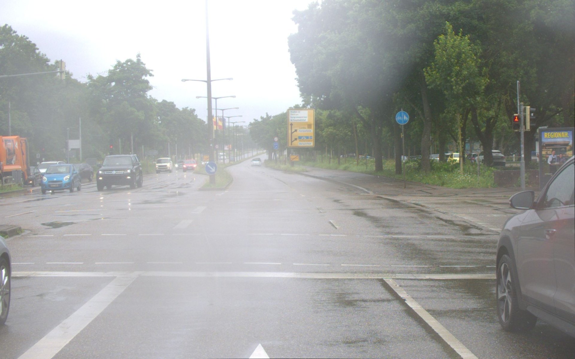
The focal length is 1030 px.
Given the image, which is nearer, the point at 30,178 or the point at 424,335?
the point at 424,335

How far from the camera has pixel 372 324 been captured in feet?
31.2

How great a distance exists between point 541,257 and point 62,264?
8.39 m

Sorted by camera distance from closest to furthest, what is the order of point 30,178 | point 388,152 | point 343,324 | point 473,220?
point 343,324 < point 473,220 < point 30,178 < point 388,152

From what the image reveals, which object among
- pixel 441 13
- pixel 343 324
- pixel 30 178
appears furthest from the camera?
pixel 30 178

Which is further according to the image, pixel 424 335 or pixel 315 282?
pixel 315 282

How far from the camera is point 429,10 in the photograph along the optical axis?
5153 centimetres

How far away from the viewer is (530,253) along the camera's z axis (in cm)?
843

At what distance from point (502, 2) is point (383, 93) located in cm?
772

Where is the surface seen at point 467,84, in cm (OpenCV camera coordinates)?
(809, -403, 4562)

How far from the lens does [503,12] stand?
164ft

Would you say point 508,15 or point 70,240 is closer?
point 70,240

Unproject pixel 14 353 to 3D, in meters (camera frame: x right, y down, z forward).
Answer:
(-2.12, 1.38, 8.02)

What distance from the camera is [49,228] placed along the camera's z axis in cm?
2167

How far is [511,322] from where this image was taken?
9.03 m

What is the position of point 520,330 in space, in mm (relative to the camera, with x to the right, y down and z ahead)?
(2033, 1332, 8890)

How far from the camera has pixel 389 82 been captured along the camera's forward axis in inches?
2106

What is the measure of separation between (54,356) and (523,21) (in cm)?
4528

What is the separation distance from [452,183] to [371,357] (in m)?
39.3

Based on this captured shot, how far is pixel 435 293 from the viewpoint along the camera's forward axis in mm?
11978

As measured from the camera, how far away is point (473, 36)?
5222 centimetres

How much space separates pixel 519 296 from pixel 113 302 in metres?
4.34

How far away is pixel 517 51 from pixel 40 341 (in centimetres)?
4505
